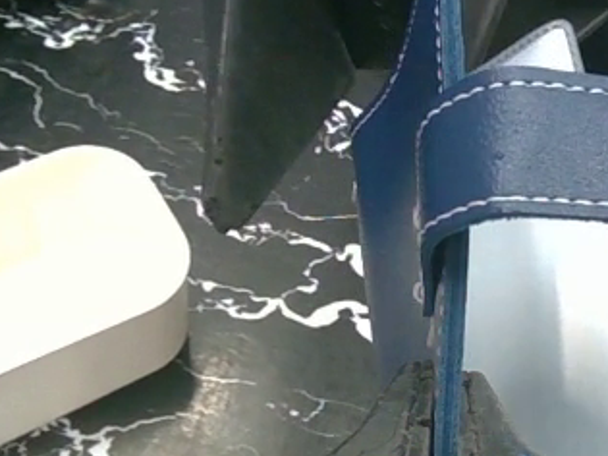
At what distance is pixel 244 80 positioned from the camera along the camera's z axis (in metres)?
0.238

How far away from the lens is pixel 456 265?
119 millimetres

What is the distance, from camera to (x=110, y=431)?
0.455m

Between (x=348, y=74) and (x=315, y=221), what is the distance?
0.268 m

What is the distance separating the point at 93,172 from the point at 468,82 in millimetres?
364

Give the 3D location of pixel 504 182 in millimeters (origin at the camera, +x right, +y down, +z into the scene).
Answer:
(25, -6, 103)

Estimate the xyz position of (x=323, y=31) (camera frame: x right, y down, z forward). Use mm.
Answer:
(7, -59, 262)

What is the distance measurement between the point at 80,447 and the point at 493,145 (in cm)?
39.2

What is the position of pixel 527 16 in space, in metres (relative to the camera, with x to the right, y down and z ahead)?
(0.056, -0.052, 0.203)

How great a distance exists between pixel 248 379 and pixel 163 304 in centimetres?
8.5

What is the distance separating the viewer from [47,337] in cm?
47.8

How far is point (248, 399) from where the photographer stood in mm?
471

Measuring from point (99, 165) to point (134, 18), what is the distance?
20.5 cm

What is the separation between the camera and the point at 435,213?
112 millimetres

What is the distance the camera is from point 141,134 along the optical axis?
56.5cm

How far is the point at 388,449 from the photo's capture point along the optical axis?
9.9cm

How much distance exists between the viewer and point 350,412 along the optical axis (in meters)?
0.470

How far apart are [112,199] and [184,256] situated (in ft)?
0.201

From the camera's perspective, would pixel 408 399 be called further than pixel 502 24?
No
